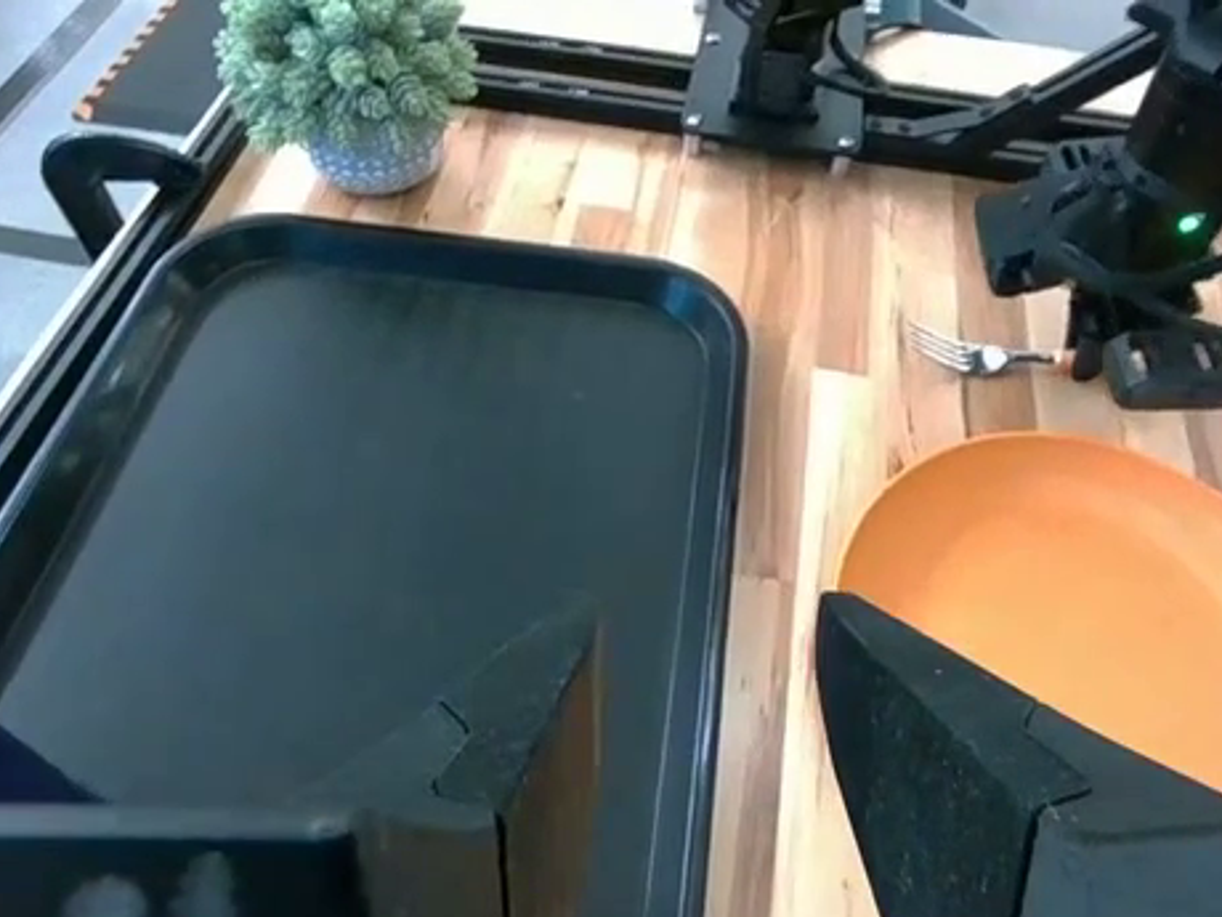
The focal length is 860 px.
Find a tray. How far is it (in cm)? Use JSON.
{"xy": [397, 442], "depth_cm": 48.0}
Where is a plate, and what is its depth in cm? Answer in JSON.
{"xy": [1040, 546], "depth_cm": 46.3}
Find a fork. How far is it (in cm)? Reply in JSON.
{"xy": [981, 360], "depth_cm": 53.4}
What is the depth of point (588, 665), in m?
0.091
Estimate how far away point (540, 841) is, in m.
0.071
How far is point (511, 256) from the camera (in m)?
0.541
